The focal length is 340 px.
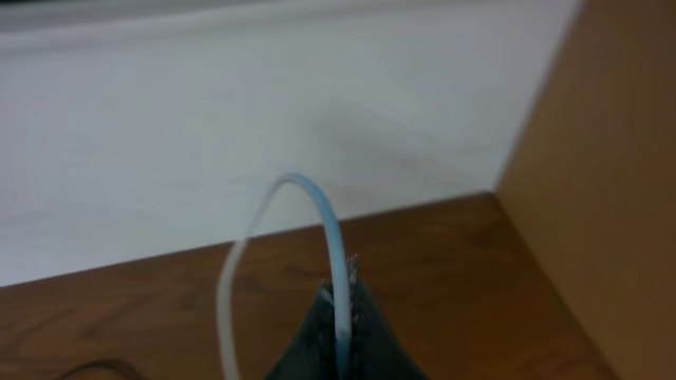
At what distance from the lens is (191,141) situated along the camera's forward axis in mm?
423

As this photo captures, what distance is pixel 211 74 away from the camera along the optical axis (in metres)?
0.367

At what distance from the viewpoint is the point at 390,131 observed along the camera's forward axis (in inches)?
19.24

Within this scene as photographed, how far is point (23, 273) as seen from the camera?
52.3 centimetres

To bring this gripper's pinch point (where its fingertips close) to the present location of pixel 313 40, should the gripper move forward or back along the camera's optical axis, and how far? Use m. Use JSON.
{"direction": "forward", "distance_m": 0.273}

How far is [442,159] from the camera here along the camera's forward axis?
56.1 centimetres

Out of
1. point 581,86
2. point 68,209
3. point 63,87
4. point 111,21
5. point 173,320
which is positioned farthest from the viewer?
point 173,320

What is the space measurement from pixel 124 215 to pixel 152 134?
158mm

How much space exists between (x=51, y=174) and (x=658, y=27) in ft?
2.180

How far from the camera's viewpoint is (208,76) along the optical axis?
36.8 cm

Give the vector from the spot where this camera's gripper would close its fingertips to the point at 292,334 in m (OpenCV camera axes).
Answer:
(-0.060, 0.172, 0.390)

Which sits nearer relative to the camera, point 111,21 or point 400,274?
point 111,21

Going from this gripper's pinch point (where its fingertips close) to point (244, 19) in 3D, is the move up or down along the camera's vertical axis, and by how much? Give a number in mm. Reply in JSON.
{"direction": "up", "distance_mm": 201}

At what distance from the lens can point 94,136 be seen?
0.385 meters

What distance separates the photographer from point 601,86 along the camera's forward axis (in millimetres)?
387

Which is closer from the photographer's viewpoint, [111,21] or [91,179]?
[111,21]

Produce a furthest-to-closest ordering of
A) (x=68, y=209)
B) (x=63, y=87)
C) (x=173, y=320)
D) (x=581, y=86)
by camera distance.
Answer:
(x=173, y=320) > (x=68, y=209) > (x=581, y=86) > (x=63, y=87)

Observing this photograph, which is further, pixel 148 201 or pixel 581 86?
pixel 148 201

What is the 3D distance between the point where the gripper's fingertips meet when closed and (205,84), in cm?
34.6

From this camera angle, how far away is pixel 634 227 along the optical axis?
0.382m

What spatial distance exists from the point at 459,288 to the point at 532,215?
166 millimetres

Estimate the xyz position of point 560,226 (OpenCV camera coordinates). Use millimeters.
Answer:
(324, 55, 488)

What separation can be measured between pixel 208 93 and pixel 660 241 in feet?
1.676

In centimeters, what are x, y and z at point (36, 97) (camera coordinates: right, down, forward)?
(-29.9, -9.1, 34.0)

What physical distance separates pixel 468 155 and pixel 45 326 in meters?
0.700

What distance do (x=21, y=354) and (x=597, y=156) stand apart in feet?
2.630

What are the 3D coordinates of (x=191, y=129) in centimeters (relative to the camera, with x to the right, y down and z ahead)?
(-17.1, -7.1, 40.9)
